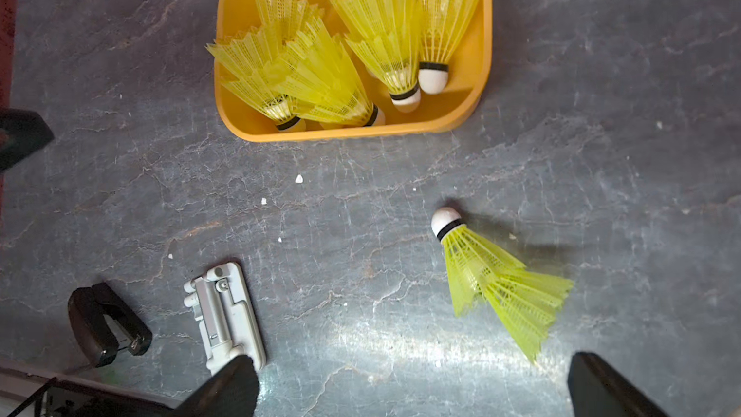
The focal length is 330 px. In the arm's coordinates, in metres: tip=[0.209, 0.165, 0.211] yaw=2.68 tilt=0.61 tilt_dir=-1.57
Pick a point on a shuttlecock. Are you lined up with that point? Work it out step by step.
Shuttlecock: at (448, 1)
Going straight down, the gripper lands at: (478, 275)
Gap right in the image ≈ -0.018 m
Gap up in the image ≈ 0.198 m
Image right, in the arm's axes = (cos(yaw), sin(yaw)) = (cos(2.68), sin(2.68)) = (-0.895, 0.445)
Image up, in the arm's axes = (-sin(yaw), cos(yaw)) = (-0.445, -0.895)
Move = gap right * image right + gap up * image up = -0.018 * (-0.895, 0.445) + 0.198 * (-0.445, -0.895) = (-0.072, -0.185) m
New position = tip + move = (0.209, 0.165) + (-0.072, -0.185) = (0.137, -0.020) m
Length of the move = sqrt((-0.072)^2 + (-0.185)^2) = 0.199 m
Lined up (within 0.02 m)? 0.199 >= 0.02, so no
